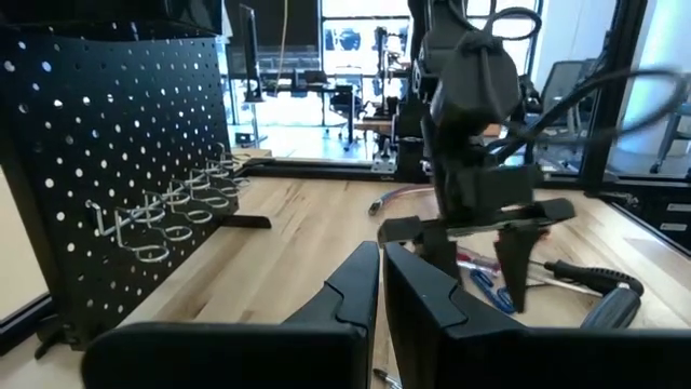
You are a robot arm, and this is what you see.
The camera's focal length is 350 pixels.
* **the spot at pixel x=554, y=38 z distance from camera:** 359.0 centimetres
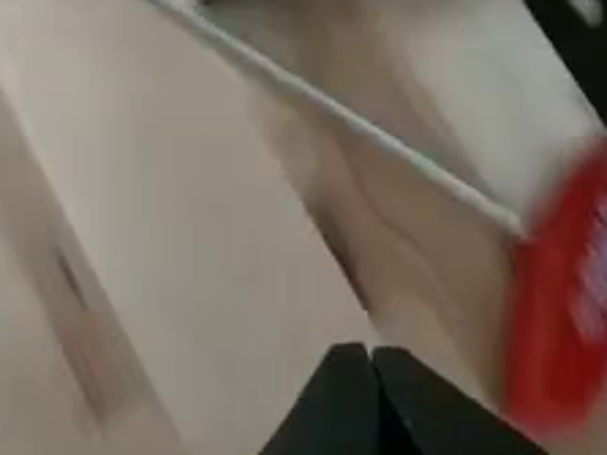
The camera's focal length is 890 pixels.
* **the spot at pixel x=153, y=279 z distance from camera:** 15.1 centimetres
